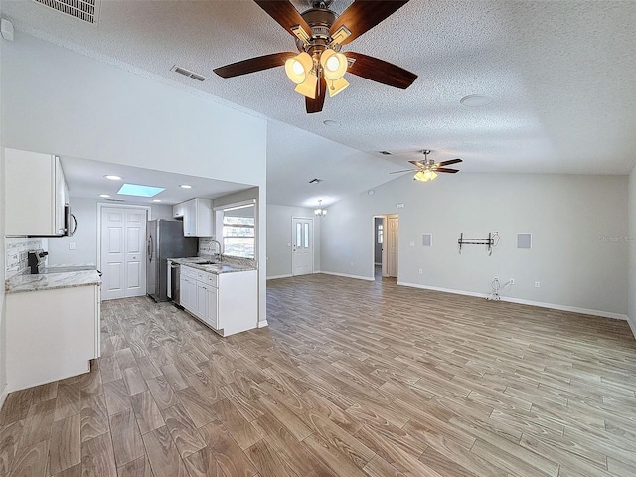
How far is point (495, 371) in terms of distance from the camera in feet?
9.27

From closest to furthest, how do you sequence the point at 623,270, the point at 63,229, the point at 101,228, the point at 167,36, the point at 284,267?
the point at 167,36
the point at 63,229
the point at 623,270
the point at 101,228
the point at 284,267

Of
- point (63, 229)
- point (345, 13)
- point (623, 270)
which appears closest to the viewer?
point (345, 13)

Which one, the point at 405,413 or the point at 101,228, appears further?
the point at 101,228

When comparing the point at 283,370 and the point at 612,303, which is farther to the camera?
the point at 612,303

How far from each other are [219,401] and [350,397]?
1125 mm

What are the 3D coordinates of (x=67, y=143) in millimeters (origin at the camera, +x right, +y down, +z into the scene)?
(-2421, -916, 2592)

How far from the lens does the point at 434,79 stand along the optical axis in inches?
87.7

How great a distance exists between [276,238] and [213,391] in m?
6.54

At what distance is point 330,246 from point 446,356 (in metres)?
6.74

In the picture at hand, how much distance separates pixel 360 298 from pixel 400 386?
139 inches

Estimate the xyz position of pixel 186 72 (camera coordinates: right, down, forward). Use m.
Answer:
(-1.26, -1.59, 2.57)

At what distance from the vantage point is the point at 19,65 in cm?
237

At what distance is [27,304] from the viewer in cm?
244

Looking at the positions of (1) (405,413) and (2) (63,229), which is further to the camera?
(2) (63,229)

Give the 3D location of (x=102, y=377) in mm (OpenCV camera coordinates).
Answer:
(-2123, 1368, 2650)

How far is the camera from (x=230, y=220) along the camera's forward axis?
5102 mm

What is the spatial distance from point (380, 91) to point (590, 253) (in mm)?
5231

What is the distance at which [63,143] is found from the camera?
2572 millimetres

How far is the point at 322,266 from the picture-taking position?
10016 millimetres

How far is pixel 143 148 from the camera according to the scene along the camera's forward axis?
3.00 metres

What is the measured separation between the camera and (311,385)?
2.54m

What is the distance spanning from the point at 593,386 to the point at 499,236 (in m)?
3.90
